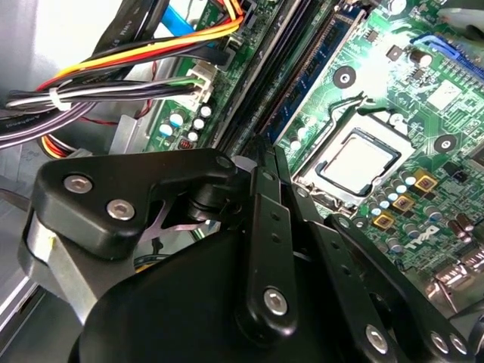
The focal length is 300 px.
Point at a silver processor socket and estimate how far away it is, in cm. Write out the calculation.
Position in the image: (365, 147)
Edge pixels: (315, 195), (397, 114)
Size in pixels = sqrt((397 - 315)**2 + (195 - 114)**2) = 115 px
True size ~ 6.8 cm
Distance from the camera = focal length * true size / size in pixels = 300 * 6.8 / 115 = 17.7 cm
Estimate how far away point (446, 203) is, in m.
0.199
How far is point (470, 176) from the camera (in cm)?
18.6
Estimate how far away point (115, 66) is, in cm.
11.5
